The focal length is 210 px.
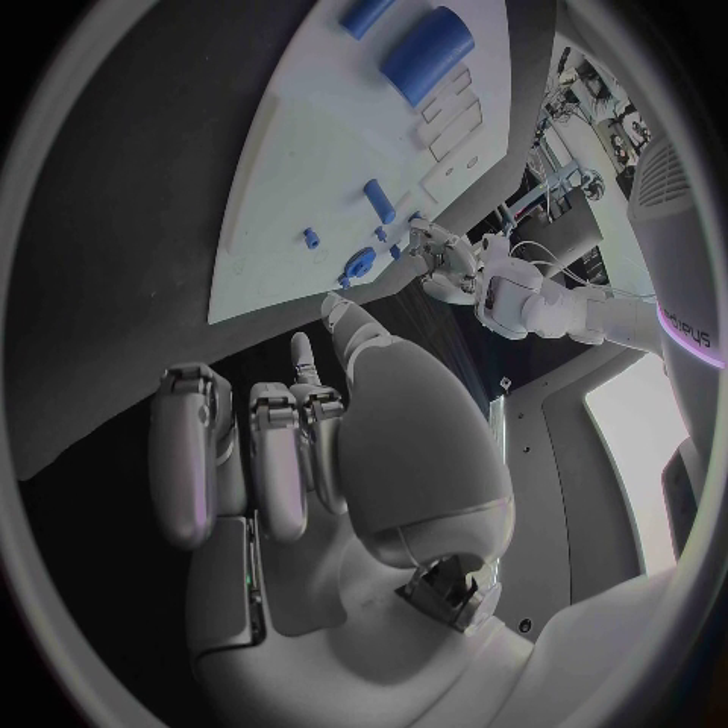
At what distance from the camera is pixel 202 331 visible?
8.67 inches

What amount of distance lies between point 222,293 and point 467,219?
0.635 meters

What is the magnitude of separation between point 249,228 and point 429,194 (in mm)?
273

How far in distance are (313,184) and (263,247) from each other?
63 mm

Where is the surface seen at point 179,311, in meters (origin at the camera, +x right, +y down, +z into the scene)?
(-0.191, -0.044, 0.165)

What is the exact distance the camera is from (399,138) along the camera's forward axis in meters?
0.147

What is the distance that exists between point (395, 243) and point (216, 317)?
32.8 centimetres

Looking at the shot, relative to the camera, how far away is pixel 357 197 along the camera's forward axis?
181 millimetres

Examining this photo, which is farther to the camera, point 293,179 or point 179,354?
point 179,354

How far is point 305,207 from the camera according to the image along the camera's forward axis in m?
0.152

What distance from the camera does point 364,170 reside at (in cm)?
15.5

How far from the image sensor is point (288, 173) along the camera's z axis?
0.114 m

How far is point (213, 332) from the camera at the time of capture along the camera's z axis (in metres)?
0.242

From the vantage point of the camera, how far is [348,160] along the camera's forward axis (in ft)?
0.439

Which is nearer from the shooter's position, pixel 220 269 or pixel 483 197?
pixel 220 269

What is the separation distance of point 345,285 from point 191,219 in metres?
0.276

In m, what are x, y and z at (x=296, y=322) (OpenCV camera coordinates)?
(-0.135, -0.071, 0.427)

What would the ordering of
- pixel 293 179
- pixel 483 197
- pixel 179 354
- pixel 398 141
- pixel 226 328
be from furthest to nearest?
1. pixel 483 197
2. pixel 226 328
3. pixel 179 354
4. pixel 398 141
5. pixel 293 179

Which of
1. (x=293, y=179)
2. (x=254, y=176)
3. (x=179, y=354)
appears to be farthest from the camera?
(x=179, y=354)

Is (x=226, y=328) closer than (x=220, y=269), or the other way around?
(x=220, y=269)

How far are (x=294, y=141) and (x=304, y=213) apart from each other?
63mm

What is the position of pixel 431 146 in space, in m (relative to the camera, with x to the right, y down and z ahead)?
(0.071, -0.170, 0.149)

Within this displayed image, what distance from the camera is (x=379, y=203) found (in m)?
0.170
